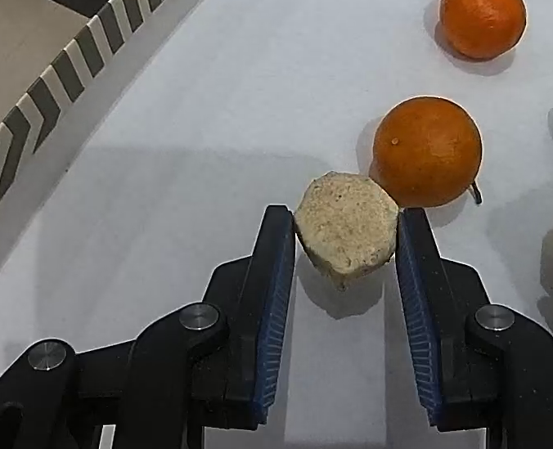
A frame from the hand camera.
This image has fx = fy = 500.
**which one is more distant the beige cut chunk at (347, 242) or the point at (32, 189)
Use a full sentence.**
Of the beige cut chunk at (347, 242) and the point at (32, 189), the one sitting further away is the point at (32, 189).

**Say how far the beige cut chunk at (347, 242) is from the point at (462, 123). Measure in centimeters. No need to be exact. Use a full sentence.**
A straight line from the beige cut chunk at (347, 242) to the point at (462, 123) would be 5 cm long.

**I want to know how far the point at (462, 123) is from the camera. Measure in centimeters. No need to be exact. Use a full sentence.**
From the look of it, the point at (462, 123) is 13 cm from the camera.

**From the camera, how far is the point at (327, 190)? Measure in centimeters. No need to be exact. Use a full sentence.**
Measured from the camera, the point at (327, 190) is 12 cm away.

**Please verify whether the lens is less than 30 cm from the point at (424, 433). True or false?**
true

**What's the camera's distance to the point at (196, 406)? Measure in centimeters. No need to be exact. Use a full sentence.**
The point at (196, 406) is at a depth of 8 cm.

**The point at (514, 11) and the point at (481, 336): which of them is farther from the lens? Use a full sentence.**
Measured from the camera, the farther of the point at (514, 11) and the point at (481, 336) is the point at (514, 11).

